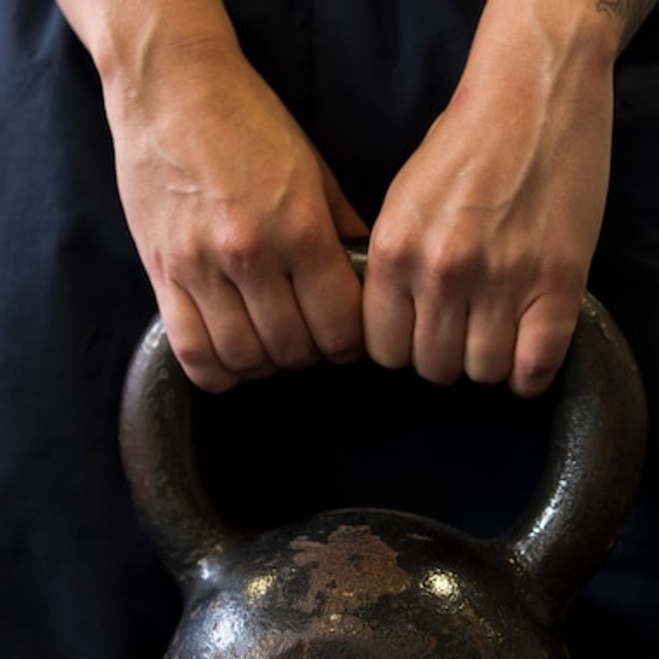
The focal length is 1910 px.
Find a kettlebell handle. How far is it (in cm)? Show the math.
Position in the image: (535, 536)
Edges: (123, 458), (644, 453)
Size in the image = sqrt((644 - 123)**2 + (458 - 453)**2) = 521 px
Actual size ~ 19.8 cm
Depth = focal length * actual size / size in the image = 1910 * 19.8 / 521 = 72.6 cm
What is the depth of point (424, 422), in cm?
80.3
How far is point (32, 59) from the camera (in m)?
0.807
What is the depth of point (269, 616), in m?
0.692
